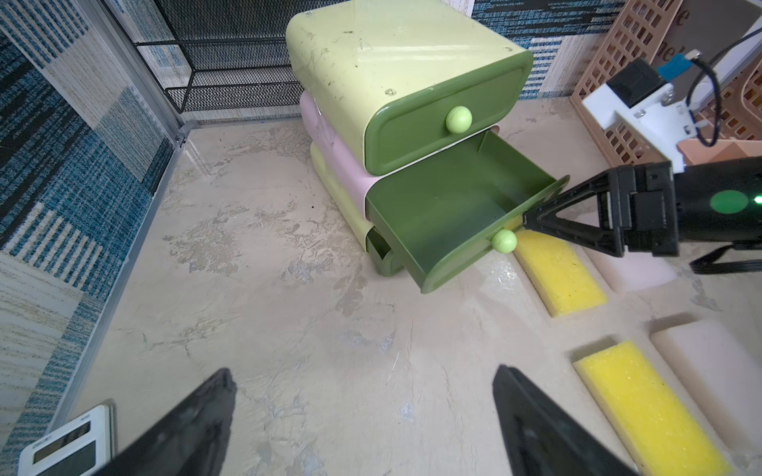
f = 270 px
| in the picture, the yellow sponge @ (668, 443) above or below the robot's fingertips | below |
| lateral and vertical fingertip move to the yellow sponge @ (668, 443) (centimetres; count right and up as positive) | +29.6, -20.6 |
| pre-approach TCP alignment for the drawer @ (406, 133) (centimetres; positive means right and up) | +3.3, +5.4 |
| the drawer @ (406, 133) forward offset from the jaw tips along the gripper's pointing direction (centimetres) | 18.4 |
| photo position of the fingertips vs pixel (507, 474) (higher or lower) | higher |
